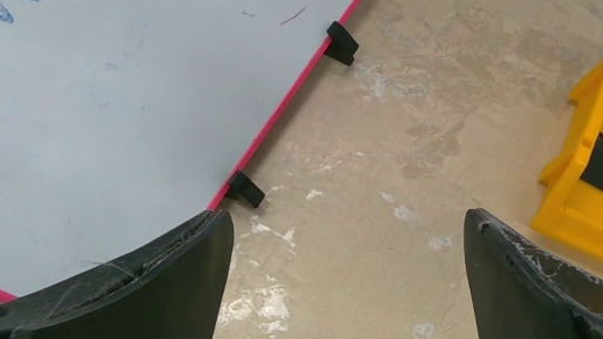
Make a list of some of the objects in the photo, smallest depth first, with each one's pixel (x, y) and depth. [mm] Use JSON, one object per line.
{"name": "black clip", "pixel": [241, 187], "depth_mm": 359}
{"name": "black clip", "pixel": [342, 48], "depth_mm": 426}

